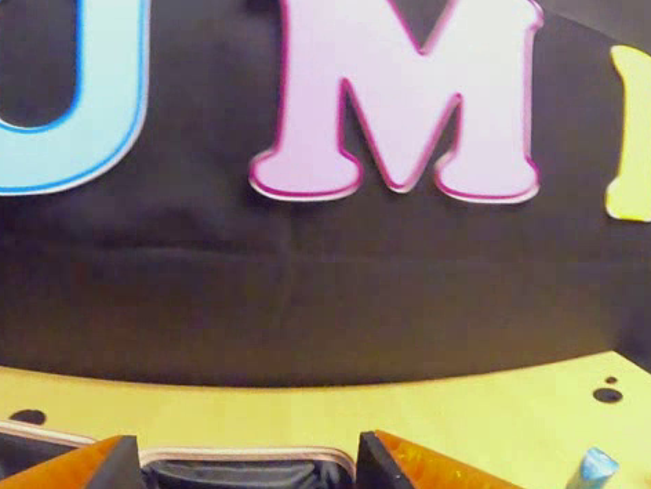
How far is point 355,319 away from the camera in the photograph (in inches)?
27.02

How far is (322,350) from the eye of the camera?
699 mm

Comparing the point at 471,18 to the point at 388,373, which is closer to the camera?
the point at 471,18

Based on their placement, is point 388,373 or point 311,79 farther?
point 388,373

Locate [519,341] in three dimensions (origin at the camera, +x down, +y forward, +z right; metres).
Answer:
(0.208, 0.781, 0.376)

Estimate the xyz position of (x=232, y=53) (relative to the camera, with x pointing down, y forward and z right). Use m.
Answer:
(-0.271, 0.502, -0.108)

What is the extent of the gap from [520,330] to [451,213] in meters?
0.32

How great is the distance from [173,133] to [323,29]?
0.806 ft

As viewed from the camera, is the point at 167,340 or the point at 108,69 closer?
the point at 108,69

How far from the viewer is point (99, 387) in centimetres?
67.2

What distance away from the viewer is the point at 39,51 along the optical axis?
1.435ft

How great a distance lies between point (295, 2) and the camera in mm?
491

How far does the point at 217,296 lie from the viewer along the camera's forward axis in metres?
0.63

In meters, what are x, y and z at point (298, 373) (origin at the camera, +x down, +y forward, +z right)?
(0.242, 0.712, -0.040)

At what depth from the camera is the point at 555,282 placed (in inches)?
29.26

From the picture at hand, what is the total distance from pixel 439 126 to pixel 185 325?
19.34 inches

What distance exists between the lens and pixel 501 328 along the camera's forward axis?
2.479 ft

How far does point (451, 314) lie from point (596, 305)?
365 mm

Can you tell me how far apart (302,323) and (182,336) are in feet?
0.61

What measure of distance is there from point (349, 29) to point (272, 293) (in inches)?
16.90

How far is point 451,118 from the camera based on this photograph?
0.59 meters
